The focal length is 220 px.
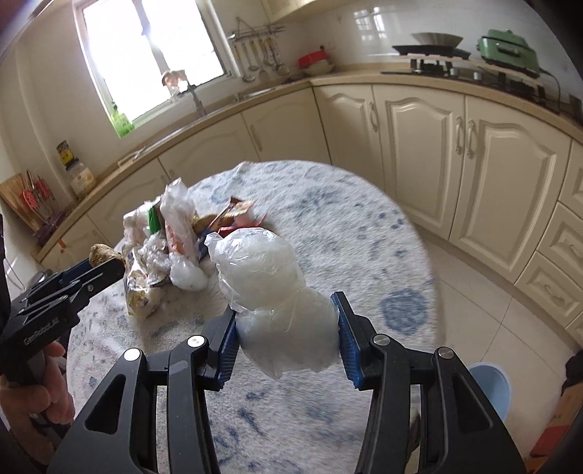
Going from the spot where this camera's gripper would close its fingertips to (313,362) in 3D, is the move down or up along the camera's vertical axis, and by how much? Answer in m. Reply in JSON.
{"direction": "down", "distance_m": 0.019}

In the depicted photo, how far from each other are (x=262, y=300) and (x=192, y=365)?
0.041 m

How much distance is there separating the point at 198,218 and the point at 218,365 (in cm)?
27.1

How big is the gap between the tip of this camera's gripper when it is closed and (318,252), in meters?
0.096

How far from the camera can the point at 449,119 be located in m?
0.521

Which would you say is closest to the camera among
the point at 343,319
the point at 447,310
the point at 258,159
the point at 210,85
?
the point at 343,319

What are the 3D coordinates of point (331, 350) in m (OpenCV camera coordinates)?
(0.020, 0.050, 0.092)

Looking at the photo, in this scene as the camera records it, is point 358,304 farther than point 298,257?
No

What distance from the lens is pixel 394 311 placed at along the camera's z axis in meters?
0.150

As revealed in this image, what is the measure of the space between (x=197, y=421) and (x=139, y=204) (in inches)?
40.30

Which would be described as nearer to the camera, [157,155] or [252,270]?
[252,270]

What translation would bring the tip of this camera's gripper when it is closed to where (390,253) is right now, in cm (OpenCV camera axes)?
(9.3, -2.4, 5.9)

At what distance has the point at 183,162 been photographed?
85.8cm

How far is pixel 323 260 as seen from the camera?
0.207 meters

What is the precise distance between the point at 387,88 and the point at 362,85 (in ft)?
0.421

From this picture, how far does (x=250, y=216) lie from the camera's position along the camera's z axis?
0.900ft

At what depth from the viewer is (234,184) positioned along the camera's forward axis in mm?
386

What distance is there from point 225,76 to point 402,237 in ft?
5.383

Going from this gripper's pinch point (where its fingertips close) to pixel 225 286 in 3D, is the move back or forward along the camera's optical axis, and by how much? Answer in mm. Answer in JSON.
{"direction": "back", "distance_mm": 28}

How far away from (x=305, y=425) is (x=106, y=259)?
0.634 feet

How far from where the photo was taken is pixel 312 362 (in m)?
0.091

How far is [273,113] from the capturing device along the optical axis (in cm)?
95.6

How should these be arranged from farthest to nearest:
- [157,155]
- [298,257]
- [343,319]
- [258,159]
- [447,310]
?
[258,159] → [157,155] → [447,310] → [298,257] → [343,319]

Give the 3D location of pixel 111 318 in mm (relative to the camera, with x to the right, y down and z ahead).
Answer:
(-244, 111, 230)

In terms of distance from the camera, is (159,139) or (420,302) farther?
(159,139)

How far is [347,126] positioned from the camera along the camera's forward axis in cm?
97.9

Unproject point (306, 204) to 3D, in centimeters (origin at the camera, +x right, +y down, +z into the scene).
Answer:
(2.5, -4.4, 28.0)
